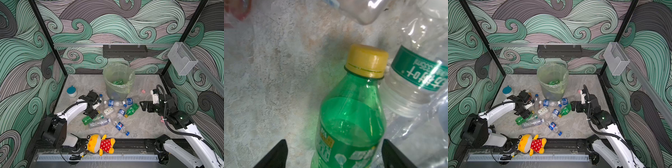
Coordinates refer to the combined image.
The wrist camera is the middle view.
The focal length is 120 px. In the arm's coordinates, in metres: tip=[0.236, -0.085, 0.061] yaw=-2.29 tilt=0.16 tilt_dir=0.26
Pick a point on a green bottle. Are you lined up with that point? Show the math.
Green bottle: pixel (350, 123)
Where the gripper would land: (333, 146)
Offset right in the image ≈ 0.012 m
Offset up in the image ≈ 0.018 m
Image right, in the arm's axes = (cos(yaw), sin(yaw)) = (cos(-2.29), sin(-2.29)) = (-0.659, -0.752)
Image up, in the arm's axes = (-sin(yaw), cos(yaw)) = (0.752, -0.659)
Move = offset right × image right + offset up × image up = 0.012 × (-0.659, -0.752) + 0.018 × (0.752, -0.659) = (0.006, -0.021) m
New position = tip + move = (0.236, -0.085) + (0.006, -0.021) = (0.242, -0.106) m
Distance to move = √(0.006² + (-0.021)²) = 0.022 m
Lined up (within 0.02 m)? 0.022 ≥ 0.02, so no
